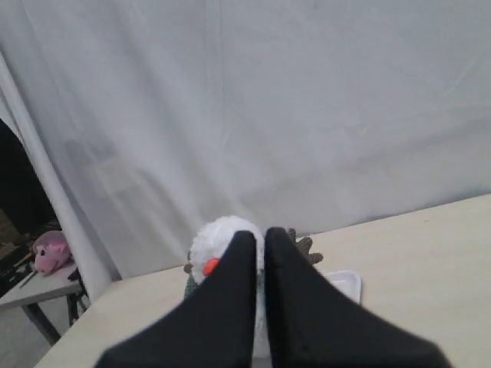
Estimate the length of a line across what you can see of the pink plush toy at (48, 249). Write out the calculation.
Actual size ≈ 13.2 cm
Opposite edges: (41, 235), (58, 268)
Apparent size = √((58 - 41)² + (268 - 235)²) = 37 px
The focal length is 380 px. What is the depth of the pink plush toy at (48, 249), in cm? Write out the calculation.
Distance from the camera = focal length × actual size / apparent size = 380 × 13.2 / 37 = 135.6 cm
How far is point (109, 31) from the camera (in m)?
0.697
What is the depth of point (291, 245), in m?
0.103
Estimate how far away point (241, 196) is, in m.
0.788
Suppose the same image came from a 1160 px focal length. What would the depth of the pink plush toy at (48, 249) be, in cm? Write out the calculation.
Distance from the camera = focal length × actual size / apparent size = 1160 × 13.2 / 37 = 413.8 cm
